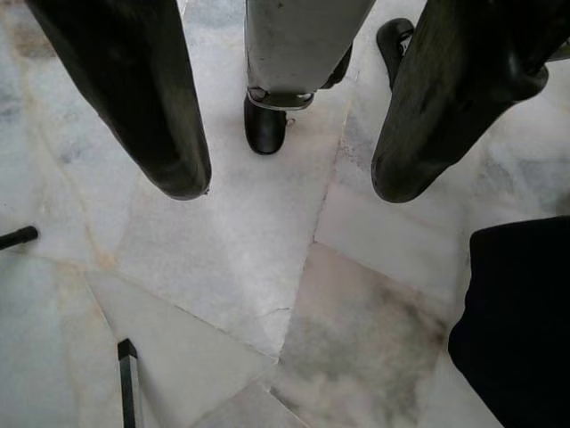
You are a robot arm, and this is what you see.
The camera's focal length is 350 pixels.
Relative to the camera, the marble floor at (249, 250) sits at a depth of 604 millimetres.
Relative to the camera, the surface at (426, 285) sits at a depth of 628 millimetres.
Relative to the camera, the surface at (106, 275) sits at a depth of 596 millimetres.
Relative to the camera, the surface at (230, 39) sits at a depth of 586 millimetres.
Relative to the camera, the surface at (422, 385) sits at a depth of 635 millimetres.
